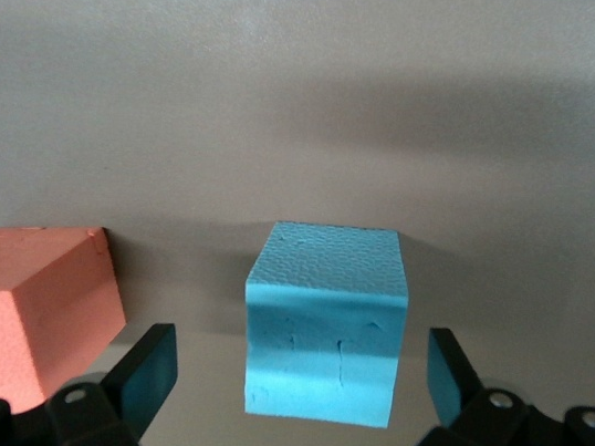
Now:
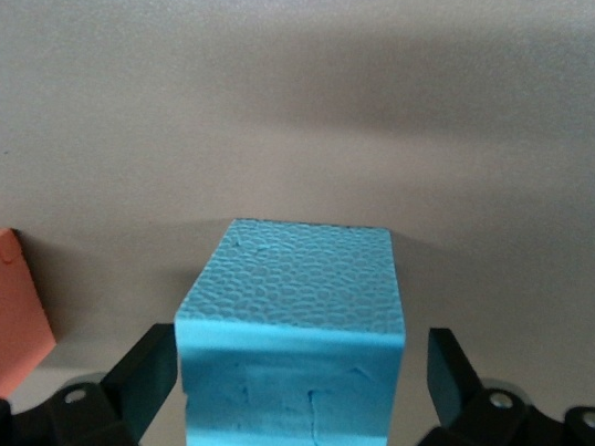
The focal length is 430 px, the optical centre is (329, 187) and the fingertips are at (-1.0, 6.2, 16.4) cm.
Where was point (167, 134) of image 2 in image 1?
[229, 155]
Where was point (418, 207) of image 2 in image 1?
[419, 214]
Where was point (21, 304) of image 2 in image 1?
[104, 288]
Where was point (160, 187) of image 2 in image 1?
[221, 196]
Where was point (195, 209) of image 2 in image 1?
[246, 214]
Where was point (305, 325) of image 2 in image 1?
[337, 289]
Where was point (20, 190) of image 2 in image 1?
[112, 197]
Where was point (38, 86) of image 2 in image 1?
[135, 119]
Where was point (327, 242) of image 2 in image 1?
[350, 239]
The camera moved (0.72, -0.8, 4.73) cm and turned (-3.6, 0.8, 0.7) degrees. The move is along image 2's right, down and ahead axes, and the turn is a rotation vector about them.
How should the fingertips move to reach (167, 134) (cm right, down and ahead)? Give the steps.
Same point in image 1: (229, 155)
Lens distortion: small
With the camera's turn undone = (229, 155) rotated by (3.6, -0.8, -0.7) degrees = (221, 129)
Shift in x = 221 - 167 = 54 px
Pixels from centre = 221 - 329 = -108 px
Depth = (focal length · move right - pixels from centre · move ahead) / shift = (430 · 0.72 - (-108) · 4.73) / 54 = (309.6 - (-510.84)) / 54 = 820.44 / 54 = 15.2 cm
Right of the camera = (x - centre x) · depth / focal length = (167 - 329) · 15.2 / 430 = -5.7 cm
Down from the camera = (y - centre y) · depth / focal length = (134 - 187) · 15.2 / 430 = -1.9 cm
Offset = (right, down, depth) - fingertips = (-5.7, -1.9, 15.2) - (-1.0, 6.2, 16.4) = (-4.7, -8.1, -1.2) cm
Between the fingers? no
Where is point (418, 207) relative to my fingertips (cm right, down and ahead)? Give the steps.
Same point in image 1: (419, 214)
Lens distortion: small
With the camera's turn undone = (419, 214) rotated by (3.6, -0.8, -0.7) degrees = (413, 186)
Shift in y = 186 - 207 = -21 px
Pixels from centre = 186 - 187 = -1 px
Depth = (focal length · move down - pixels from centre · move ahead) / shift = (430 · (-0.8) - (-1) · 4.73) / (-21) = (-344 - (-4.73)) / (-21) = -339.27 / (-21) = 16.2 cm
Right of the camera = (x - centre x) · depth / focal length = (418 - 329) · 16.2 / 430 = 3.4 cm
Down from the camera = (y - centre y) · depth / focal length = (207 - 187) · 16.2 / 430 = 0.8 cm
Offset = (right, down, depth) - fingertips = (3.4, 0.8, 16.2) - (-1.0, 6.2, 16.4) = (4.4, -5.4, -0.2) cm
Between the fingers? no
